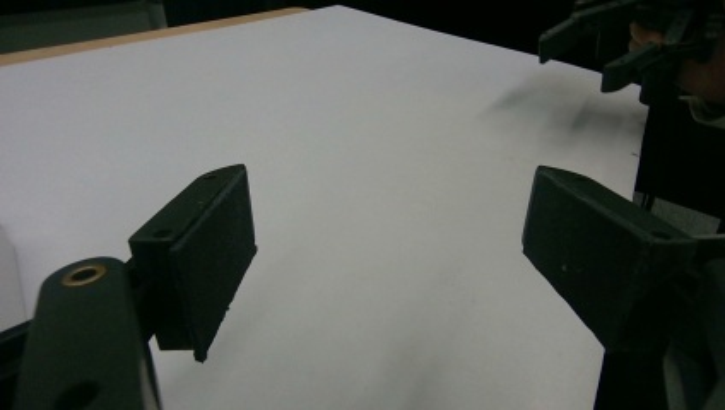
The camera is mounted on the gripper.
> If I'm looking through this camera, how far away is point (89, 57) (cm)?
38.8 centimetres.
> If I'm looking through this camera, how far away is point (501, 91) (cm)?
41.5 centimetres.
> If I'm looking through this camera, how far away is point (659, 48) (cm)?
27.2 centimetres.
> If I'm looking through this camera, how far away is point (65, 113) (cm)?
29.4 centimetres.
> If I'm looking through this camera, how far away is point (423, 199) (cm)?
24.5 centimetres.
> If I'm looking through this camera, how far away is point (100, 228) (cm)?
20.0 centimetres.
